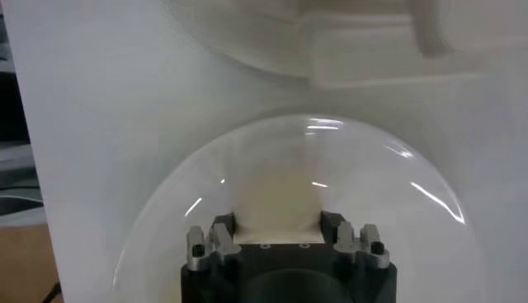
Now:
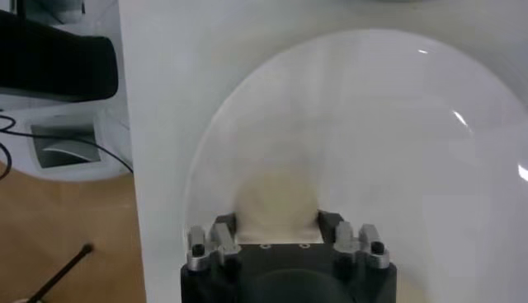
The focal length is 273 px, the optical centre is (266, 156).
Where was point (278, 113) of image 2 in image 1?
[203, 203]
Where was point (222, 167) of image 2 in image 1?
[150, 266]
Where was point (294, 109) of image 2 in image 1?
[220, 198]
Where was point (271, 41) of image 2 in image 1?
[192, 124]
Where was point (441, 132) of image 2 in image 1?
[371, 202]
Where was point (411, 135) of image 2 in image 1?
[342, 207]
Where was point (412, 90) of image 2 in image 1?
[338, 164]
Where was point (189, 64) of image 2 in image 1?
[107, 157]
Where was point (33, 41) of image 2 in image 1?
out of view
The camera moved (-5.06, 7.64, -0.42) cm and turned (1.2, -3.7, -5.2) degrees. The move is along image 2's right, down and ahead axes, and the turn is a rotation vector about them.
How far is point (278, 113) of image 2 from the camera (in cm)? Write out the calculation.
Match in image 1: (203, 203)
Lens distortion: small
Without the rotation = (203, 203) rotated by (-1.2, 3.7, 5.2) degrees = (217, 203)
Shift in y = 203 - 113 = 90 px
Pixels from centre = 203 - 156 = 47 px
Depth = (focal length * move down - pixels from centre * move ahead) / shift = (273 * 7.64 - 47 * (-0.42)) / 90 = (2085.72 - (-19.74)) / 90 = 2105.46 / 90 = 23.4 cm
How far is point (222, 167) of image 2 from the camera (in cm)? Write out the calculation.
Match in image 1: (150, 266)
Lens distortion: small
Without the rotation = (150, 266) rotated by (-1.2, 3.7, 5.2) degrees = (160, 260)
Shift in y = 260 - 167 = 93 px
Pixels from centre = 260 - 156 = 104 px
Depth = (focal length * move down - pixels from centre * move ahead) / shift = (273 * 7.64 - 104 * (-0.42)) / 93 = (2085.72 - (-43.68)) / 93 = 2129.4 / 93 = 22.9 cm
